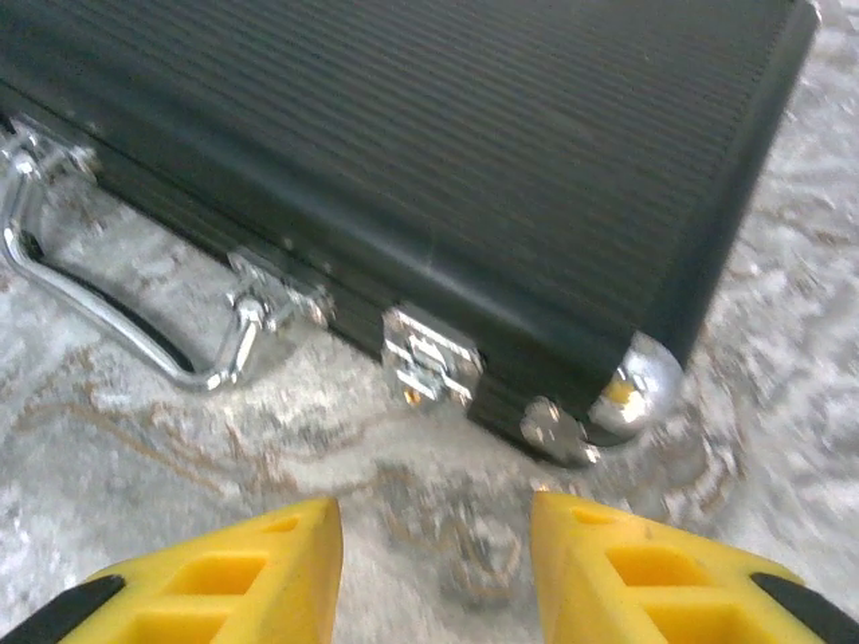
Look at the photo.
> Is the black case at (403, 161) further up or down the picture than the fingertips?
Up
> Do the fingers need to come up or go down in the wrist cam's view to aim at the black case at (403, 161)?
up
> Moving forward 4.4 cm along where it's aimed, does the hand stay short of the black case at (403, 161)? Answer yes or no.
Yes
